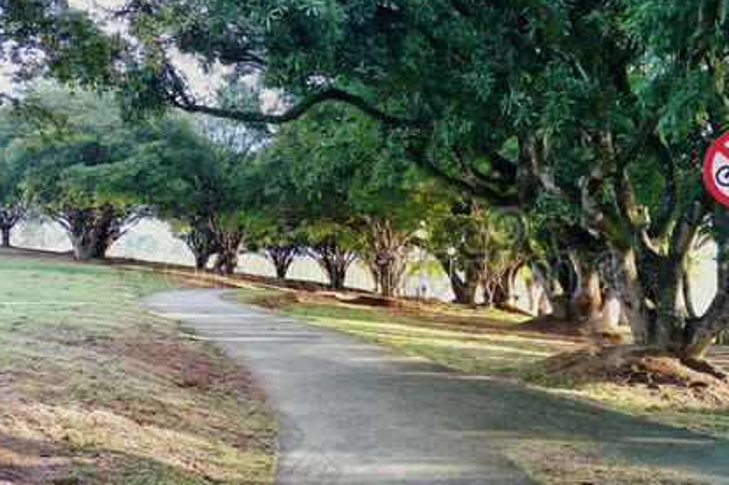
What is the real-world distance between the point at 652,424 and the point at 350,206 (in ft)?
80.8

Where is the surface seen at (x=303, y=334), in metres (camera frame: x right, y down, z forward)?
(-1.44, 2.18, 17.82)

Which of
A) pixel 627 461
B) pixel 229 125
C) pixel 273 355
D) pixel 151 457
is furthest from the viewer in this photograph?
pixel 229 125

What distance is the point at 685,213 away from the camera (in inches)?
561

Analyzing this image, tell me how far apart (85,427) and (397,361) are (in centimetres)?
821

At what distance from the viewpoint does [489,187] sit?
16.2 m

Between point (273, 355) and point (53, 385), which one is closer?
point (53, 385)

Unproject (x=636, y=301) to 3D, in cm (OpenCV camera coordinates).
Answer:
(523, 113, 1415)

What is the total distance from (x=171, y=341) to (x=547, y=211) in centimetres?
716

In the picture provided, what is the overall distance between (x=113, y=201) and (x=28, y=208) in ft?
61.6

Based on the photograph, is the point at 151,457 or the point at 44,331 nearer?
the point at 151,457

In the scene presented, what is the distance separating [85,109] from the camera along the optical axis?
124 feet

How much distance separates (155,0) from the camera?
8393 mm

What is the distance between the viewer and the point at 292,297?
101 feet

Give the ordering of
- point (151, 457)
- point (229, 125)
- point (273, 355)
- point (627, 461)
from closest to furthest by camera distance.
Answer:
point (151, 457), point (627, 461), point (273, 355), point (229, 125)

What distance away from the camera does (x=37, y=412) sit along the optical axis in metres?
7.14

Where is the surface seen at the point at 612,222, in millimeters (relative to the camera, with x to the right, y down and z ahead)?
(4526, -368, 13508)

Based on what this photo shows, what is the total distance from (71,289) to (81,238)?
20936mm

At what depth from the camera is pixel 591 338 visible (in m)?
25.6

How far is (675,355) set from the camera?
13.7m

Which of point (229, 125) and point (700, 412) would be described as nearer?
point (700, 412)

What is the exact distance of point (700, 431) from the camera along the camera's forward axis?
10.0 meters

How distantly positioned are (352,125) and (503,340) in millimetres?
9140
